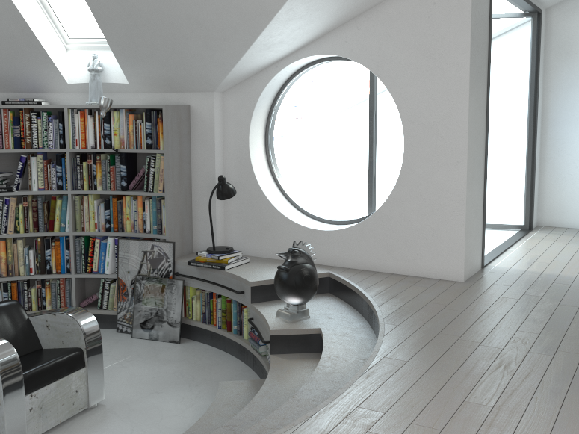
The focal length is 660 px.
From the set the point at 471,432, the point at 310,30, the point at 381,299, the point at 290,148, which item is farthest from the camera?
the point at 290,148

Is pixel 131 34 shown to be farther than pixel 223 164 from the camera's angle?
No

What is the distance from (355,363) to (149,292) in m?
2.60

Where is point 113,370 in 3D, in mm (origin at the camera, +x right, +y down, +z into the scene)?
(-1354, 1187, 5221)

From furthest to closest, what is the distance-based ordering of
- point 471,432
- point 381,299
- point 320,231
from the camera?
point 320,231
point 381,299
point 471,432

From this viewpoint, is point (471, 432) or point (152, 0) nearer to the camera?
point (471, 432)

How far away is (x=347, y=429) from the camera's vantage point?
272 centimetres

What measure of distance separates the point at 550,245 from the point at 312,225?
8.15 ft

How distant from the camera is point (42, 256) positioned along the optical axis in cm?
615

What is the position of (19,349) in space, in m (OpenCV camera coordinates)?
(-1.78, 0.87, 4.48)

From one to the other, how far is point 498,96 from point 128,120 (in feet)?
81.4

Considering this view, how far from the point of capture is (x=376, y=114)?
42.0 meters

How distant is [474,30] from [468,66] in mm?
281

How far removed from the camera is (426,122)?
5.03 m

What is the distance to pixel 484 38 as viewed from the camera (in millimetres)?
5102

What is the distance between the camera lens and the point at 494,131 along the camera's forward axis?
92.5ft

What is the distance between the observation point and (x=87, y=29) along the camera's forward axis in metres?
18.9

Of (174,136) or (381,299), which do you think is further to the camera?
(174,136)

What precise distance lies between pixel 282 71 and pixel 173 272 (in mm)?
1997

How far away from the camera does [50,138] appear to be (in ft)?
19.6

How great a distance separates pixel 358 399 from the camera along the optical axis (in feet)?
9.85

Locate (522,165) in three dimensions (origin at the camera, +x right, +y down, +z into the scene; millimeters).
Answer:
(10010, -2212, 28011)

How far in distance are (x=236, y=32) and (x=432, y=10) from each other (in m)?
1.48
